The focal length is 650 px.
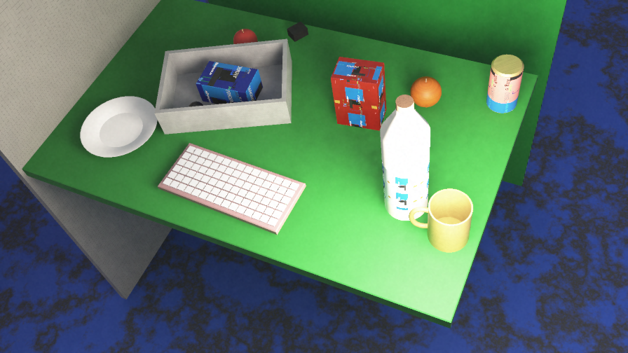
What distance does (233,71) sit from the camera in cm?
152.6

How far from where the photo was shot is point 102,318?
6.741ft

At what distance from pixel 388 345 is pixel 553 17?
0.999m

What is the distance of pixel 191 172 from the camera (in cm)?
142.9

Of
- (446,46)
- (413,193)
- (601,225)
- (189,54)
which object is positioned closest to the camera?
(413,193)

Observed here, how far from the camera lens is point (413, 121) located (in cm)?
110.2

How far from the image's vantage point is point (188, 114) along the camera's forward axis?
1470 millimetres

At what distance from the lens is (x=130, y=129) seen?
154.4cm

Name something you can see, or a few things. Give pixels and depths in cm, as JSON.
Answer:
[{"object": "box", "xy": [359, 92], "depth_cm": 136.9}, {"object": "mug", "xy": [446, 213], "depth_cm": 128.9}, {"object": "block", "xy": [297, 31], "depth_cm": 164.1}, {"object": "plate", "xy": [118, 127], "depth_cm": 155.3}]

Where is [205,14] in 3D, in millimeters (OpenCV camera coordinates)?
(-295, -439, 1760)

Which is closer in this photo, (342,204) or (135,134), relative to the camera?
(342,204)

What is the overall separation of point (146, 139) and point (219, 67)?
240 mm

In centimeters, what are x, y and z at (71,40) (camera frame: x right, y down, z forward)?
(-57.8, -32.3, 155.0)

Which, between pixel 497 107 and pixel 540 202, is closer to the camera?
pixel 497 107

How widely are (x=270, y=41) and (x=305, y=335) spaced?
2.914 ft

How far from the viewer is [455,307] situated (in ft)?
3.915

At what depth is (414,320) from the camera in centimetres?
192.4

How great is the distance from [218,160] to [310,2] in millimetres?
675
